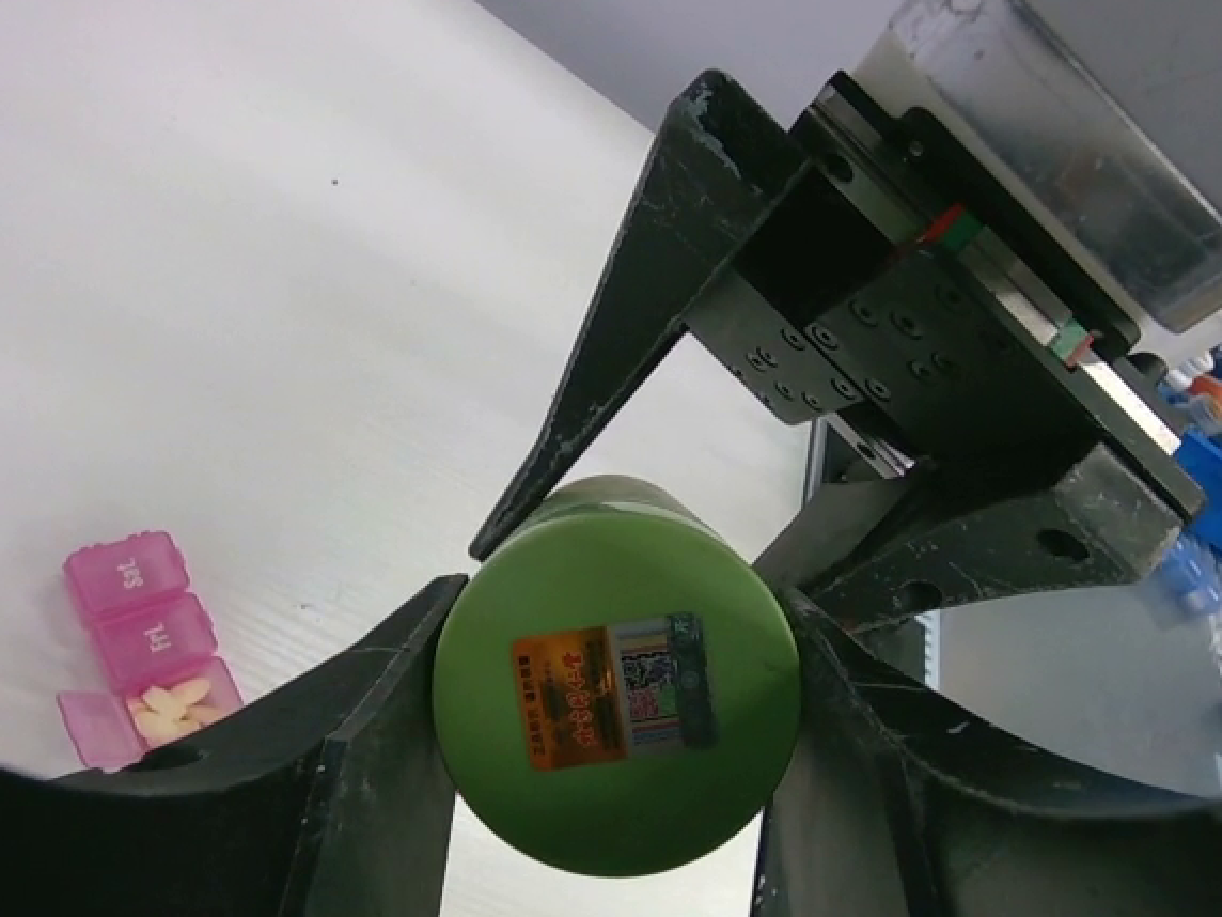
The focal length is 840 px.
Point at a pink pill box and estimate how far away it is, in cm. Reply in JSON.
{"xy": [101, 721], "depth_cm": 28.7}
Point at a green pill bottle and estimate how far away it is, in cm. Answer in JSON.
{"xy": [620, 680], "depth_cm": 10.8}
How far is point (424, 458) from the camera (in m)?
0.444
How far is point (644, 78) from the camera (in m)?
0.715
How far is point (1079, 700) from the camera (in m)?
0.658
